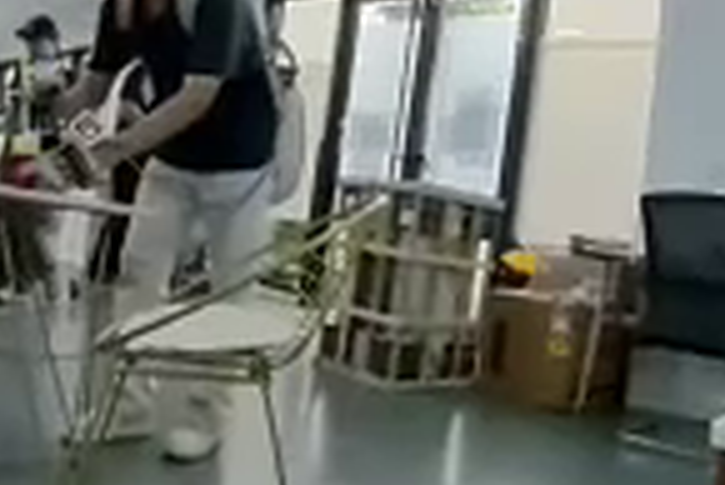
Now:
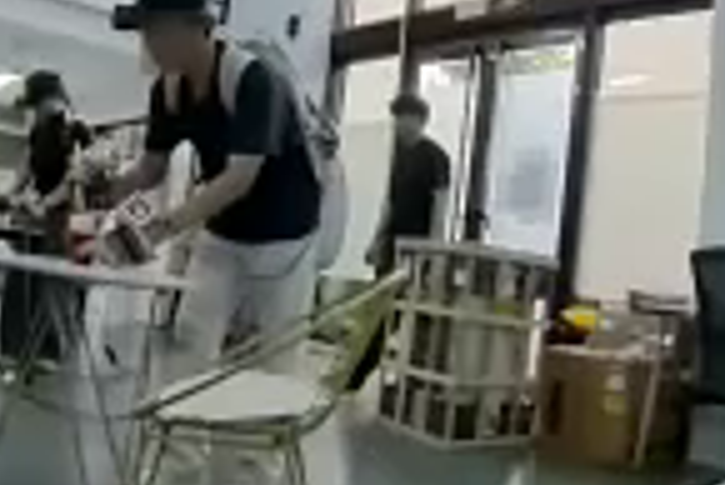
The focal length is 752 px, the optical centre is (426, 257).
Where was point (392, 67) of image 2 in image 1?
[332, 4]
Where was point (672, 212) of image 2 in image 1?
[613, 159]
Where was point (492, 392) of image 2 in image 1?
[436, 333]
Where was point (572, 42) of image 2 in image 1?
out of view
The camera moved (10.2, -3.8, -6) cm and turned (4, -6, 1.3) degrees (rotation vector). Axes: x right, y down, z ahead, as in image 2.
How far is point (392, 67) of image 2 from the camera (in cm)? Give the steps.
Same point in image 1: (332, 4)
Lens distortion: too large to triangulate
Estimated depth ≈ 571.4 cm
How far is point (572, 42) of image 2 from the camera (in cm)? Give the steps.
Same point in image 1: out of view, so can't triangulate
Estimated depth ≈ 465.0 cm
